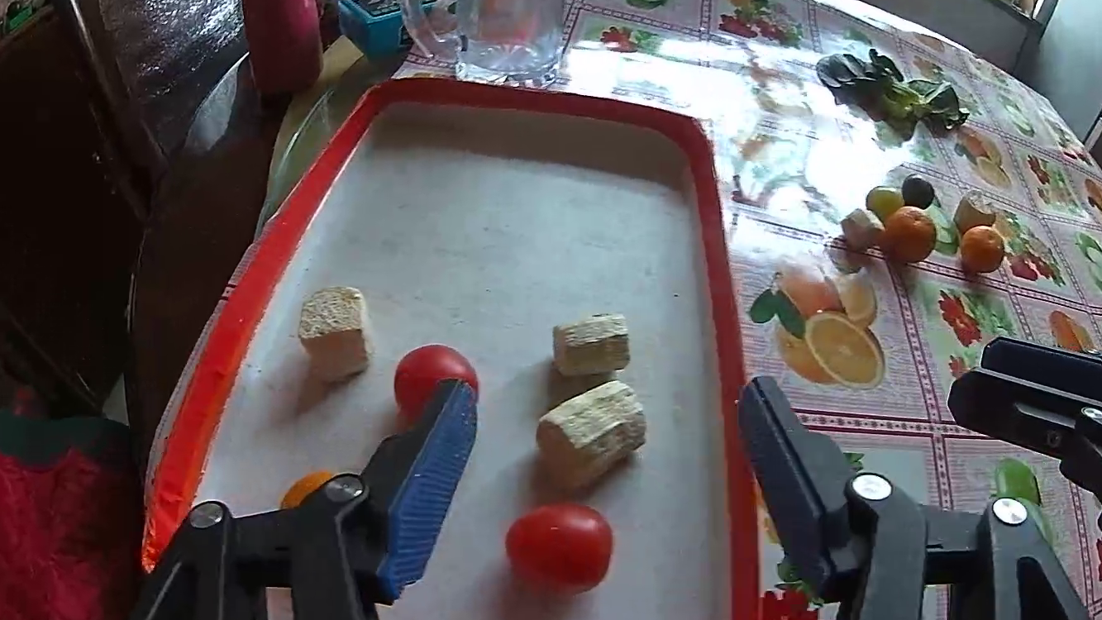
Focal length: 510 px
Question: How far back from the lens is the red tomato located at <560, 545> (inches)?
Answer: Depth: 5.3in.

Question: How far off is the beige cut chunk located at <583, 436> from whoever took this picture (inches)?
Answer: I'd say 6.4in.

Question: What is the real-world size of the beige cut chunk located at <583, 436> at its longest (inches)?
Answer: Best guess, 1.6in.

